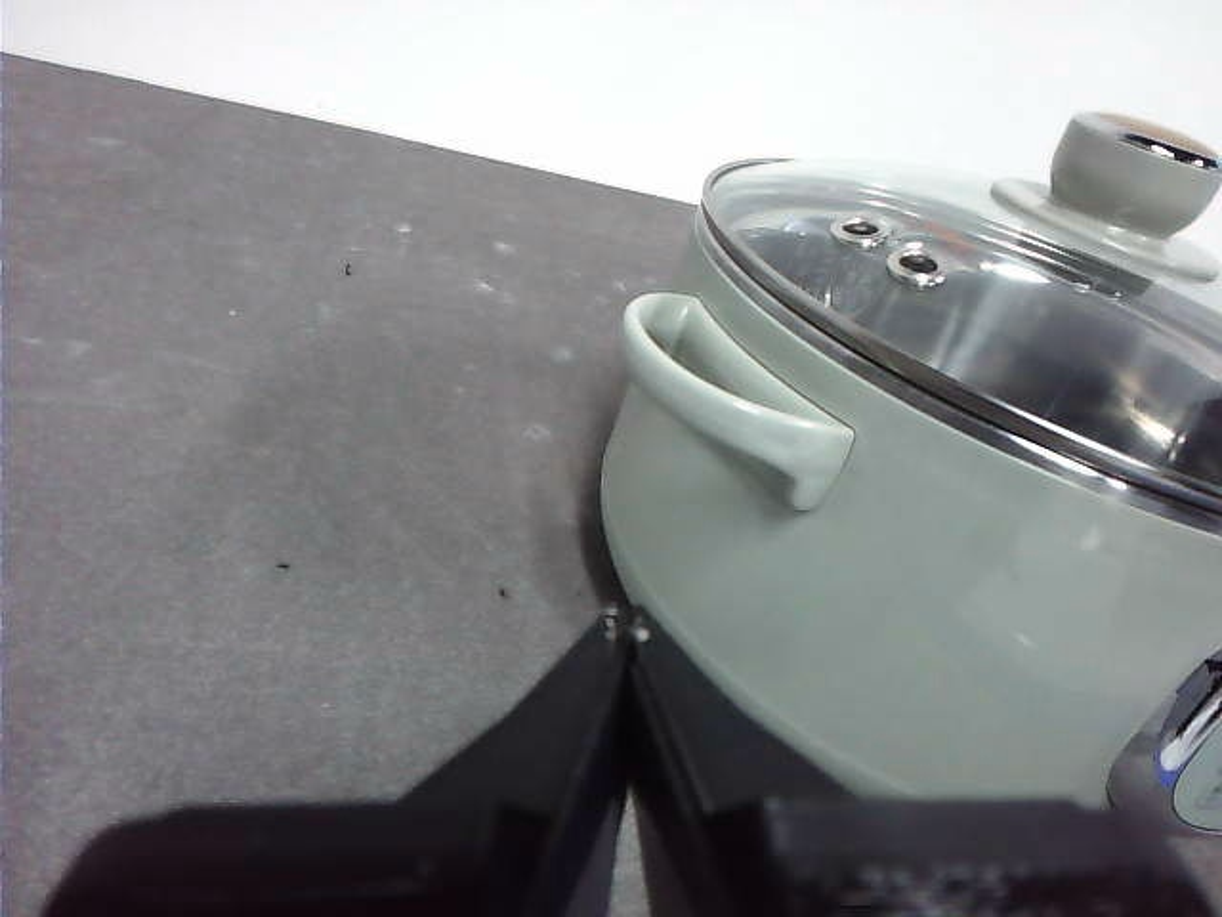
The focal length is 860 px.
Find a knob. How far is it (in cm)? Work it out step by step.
Position in the image: (1131, 172)
Opposite edges: (1119, 224), (1152, 125)
Apparent size = sqrt((1152 - 1119)^2 + (224 - 125)^2) = 104 px
Real size: about 3.2 cm
Depth = focal length * real size / apparent size = 860 * 3.2 / 104 = 26.5 cm
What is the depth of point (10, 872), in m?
0.191
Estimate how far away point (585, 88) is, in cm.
73.1
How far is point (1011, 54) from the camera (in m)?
0.781
